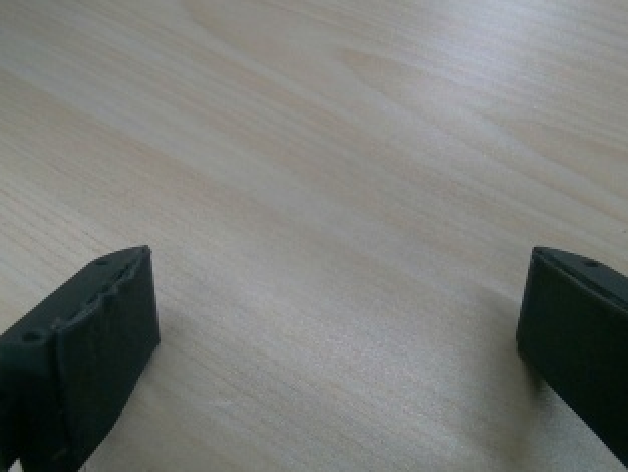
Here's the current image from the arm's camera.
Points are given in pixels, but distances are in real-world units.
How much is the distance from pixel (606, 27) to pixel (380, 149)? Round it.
0.11 m
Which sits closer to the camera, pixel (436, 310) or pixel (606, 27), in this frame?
pixel (436, 310)
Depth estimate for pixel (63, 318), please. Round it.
0.06 m
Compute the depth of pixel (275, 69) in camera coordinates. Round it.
0.15 m
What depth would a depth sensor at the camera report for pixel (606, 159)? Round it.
0.14 m
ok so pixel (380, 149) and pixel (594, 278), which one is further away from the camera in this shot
pixel (380, 149)
